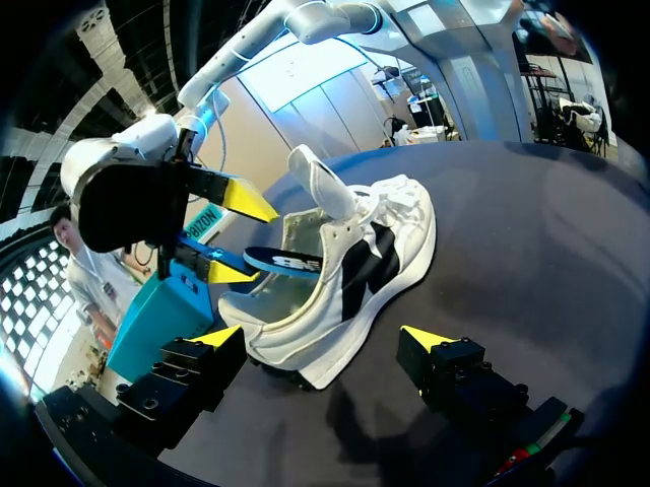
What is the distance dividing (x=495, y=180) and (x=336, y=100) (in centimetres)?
256.2

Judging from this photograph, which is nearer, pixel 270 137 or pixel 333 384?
pixel 333 384

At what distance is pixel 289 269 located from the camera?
0.488 feet

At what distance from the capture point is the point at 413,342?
8.3 cm

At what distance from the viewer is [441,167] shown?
0.344 metres

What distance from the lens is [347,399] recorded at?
16.2 cm

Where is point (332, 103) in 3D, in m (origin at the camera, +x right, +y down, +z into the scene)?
(0.114, -1.739, 2.159)

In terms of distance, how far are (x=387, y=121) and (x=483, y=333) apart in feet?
9.726

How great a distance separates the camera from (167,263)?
15.6 centimetres

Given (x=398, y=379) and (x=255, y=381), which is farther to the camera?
(x=255, y=381)

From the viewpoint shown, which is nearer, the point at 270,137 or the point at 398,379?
the point at 398,379

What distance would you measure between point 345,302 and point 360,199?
9.7cm

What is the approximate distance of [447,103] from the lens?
584 millimetres

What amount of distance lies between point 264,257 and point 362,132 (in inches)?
111.27

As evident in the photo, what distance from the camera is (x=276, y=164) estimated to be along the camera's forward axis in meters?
2.135

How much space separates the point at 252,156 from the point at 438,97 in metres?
2.390

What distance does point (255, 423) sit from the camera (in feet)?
0.582

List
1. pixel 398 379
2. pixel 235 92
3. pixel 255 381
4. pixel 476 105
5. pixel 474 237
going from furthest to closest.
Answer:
pixel 235 92 → pixel 476 105 → pixel 255 381 → pixel 474 237 → pixel 398 379

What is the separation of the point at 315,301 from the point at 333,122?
2.604 m

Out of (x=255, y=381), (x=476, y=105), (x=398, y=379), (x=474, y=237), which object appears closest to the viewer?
(x=398, y=379)

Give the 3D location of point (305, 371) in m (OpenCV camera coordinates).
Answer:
(-0.016, 0.113, 0.174)

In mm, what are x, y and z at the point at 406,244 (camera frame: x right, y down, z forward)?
(84, -5, 206)

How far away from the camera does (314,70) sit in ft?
4.861
